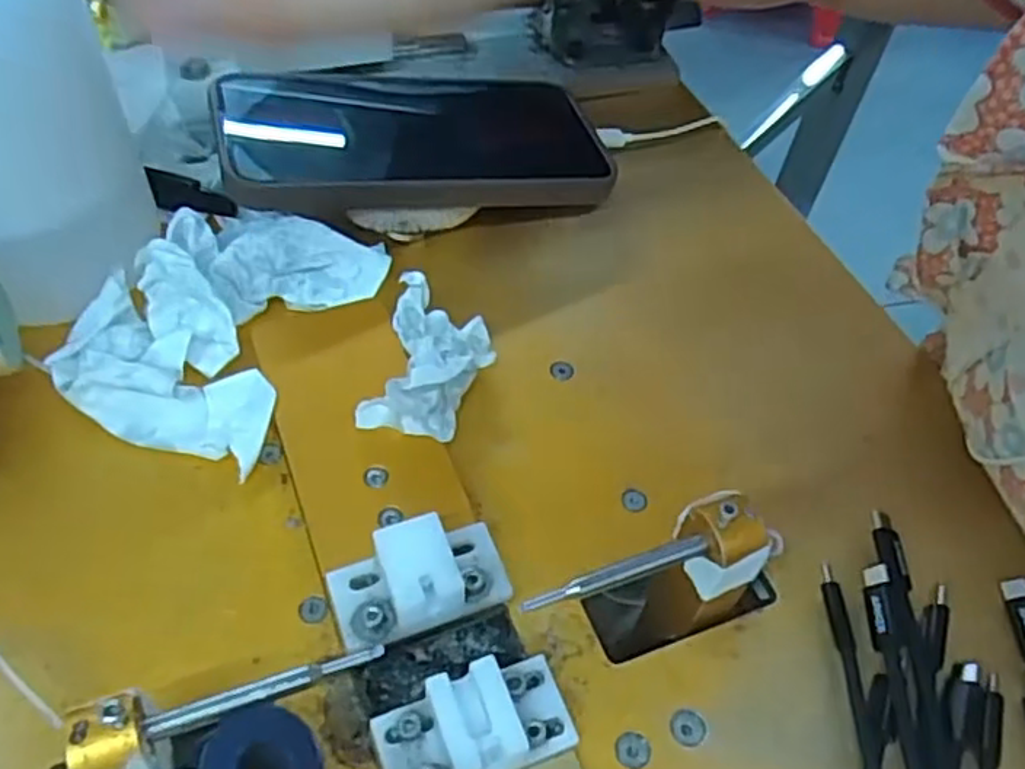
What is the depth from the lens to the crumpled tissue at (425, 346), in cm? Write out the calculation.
Opposite edges: (421, 271), (367, 430)
Real size across the view ≈ 5.9 cm
Size in pixels = √((421 - 367)² + (430 - 271)²) = 168 px
Focal length ≈ 870 px
Distance = focal length · real size / size in pixels = 870 · 5.9 / 168 = 30.6 cm
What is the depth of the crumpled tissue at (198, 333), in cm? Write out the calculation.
Opposite edges: (293, 215), (132, 444)
Real size across the view ≈ 10.1 cm
Size in pixels = √((293 - 132)² + (444 - 215)²) = 280 px
Distance = focal length · real size / size in pixels = 870 · 10.1 / 280 = 31.4 cm
